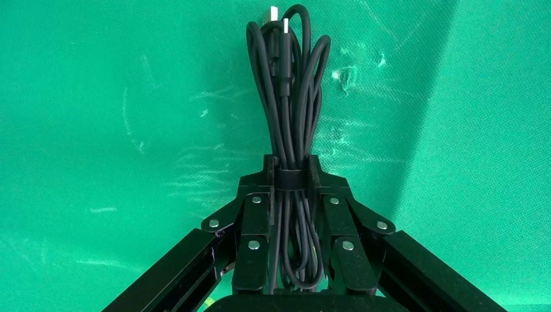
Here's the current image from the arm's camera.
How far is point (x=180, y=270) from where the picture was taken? 84 mm from the camera.
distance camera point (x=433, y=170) The camera is 182 mm from point (x=433, y=170).
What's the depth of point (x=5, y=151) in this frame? That's 192 mm.
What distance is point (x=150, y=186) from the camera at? About 192 mm from the camera.
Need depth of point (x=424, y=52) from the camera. Looks like 166 mm.
